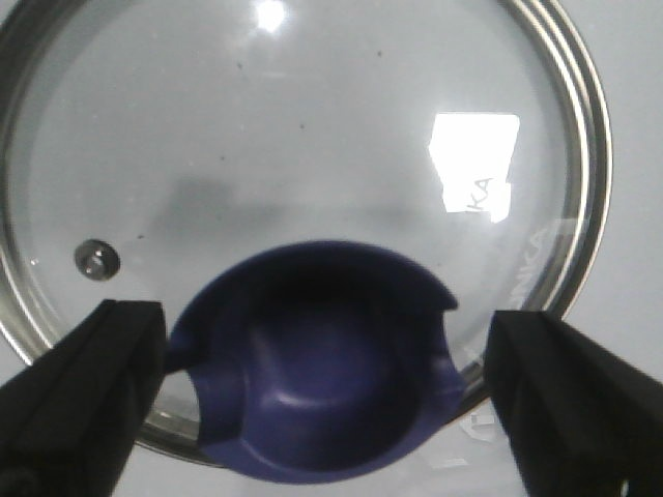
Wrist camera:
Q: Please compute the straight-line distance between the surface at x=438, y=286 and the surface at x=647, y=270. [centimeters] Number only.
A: 11.8
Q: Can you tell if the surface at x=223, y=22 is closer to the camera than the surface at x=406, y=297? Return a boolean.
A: False
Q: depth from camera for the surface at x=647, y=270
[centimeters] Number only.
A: 17.2
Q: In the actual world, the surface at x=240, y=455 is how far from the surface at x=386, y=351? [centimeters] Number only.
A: 3.6
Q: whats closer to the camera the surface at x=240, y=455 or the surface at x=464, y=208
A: surface at x=240, y=455
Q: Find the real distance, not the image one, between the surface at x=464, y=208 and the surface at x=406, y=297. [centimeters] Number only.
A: 6.2
